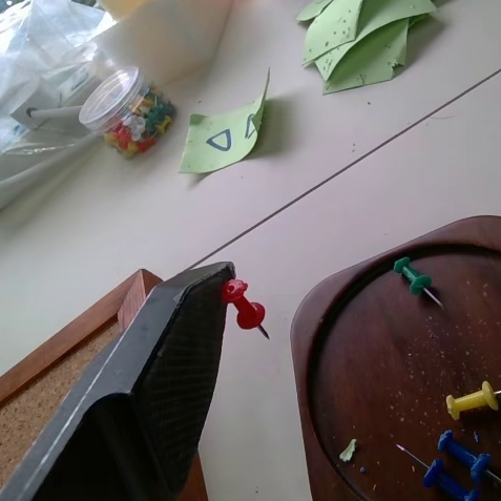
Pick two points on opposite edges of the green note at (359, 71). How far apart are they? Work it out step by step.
Real span ~ 5.6 cm
Edges: (330, 93), (407, 37)
Span in the image = sqrt((407 - 330)**2 + (93 - 37)**2) = 95 px
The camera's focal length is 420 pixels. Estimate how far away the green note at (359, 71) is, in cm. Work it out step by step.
Depth = focal length * real span / span in the image = 420 * 5.6 / 95 = 24.8 cm
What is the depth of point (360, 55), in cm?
26.4
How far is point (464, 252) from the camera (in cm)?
15.3
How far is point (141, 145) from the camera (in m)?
0.339
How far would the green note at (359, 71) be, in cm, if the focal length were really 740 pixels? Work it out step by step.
Depth = focal length * real span / span in the image = 740 * 5.6 / 95 = 43.6 cm
